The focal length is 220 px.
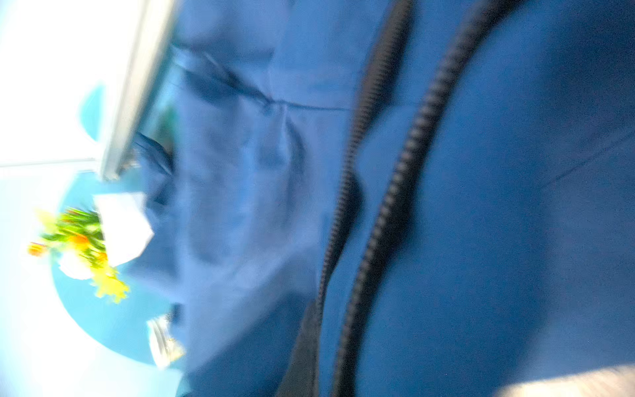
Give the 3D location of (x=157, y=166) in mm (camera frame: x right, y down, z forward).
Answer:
(-273, -29, 376)

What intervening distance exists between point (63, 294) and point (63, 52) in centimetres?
50.9

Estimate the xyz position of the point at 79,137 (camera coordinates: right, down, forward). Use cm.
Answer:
(-53.3, -9.7, 49.3)

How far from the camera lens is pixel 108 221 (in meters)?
0.384

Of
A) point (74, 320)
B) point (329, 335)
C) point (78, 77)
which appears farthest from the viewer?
point (74, 320)

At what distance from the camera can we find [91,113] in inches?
16.73

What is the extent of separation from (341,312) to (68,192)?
0.764 m

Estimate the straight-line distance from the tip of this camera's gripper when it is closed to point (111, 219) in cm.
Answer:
46.5

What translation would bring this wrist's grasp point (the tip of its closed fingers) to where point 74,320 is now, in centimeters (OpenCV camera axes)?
(-55.5, 23.9, 41.2)

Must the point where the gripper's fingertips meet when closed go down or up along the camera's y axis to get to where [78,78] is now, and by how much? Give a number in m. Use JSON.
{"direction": "up", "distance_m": 0.203}

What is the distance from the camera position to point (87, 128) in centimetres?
46.4

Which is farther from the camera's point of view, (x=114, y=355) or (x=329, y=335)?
(x=114, y=355)

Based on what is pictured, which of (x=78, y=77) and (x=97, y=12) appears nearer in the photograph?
(x=97, y=12)

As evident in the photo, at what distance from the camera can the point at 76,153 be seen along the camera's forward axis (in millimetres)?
546

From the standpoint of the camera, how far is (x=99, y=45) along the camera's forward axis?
11.74 inches

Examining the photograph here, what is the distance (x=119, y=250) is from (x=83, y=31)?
1.035 ft

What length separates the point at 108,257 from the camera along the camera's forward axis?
0.392 meters

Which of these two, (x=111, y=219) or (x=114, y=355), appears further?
(x=114, y=355)

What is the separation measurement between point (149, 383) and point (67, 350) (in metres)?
0.191

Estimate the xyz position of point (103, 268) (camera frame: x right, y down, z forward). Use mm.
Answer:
(-393, 143, 405)

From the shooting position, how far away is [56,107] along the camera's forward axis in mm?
388

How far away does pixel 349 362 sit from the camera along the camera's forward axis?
0.205 feet

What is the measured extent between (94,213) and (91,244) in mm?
51

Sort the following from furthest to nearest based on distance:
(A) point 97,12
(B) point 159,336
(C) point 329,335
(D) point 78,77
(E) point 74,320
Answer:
(E) point 74,320
(B) point 159,336
(D) point 78,77
(A) point 97,12
(C) point 329,335

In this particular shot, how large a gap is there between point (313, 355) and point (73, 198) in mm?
760

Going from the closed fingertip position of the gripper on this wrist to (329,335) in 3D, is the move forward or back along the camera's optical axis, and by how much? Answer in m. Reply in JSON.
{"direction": "back", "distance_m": 0.020}

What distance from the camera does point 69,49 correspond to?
0.955 ft
